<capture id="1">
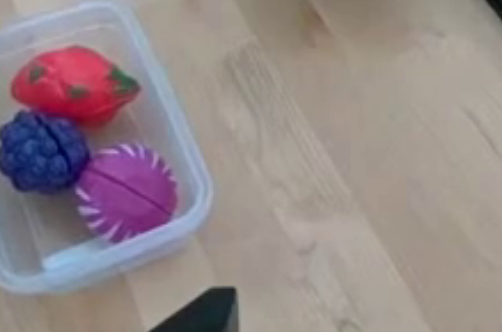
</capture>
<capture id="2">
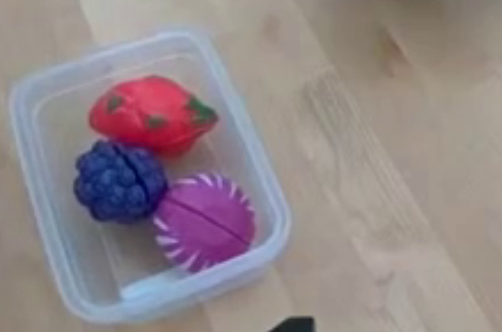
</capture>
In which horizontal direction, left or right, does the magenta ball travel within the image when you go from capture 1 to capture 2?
Right
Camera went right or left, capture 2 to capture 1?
Right
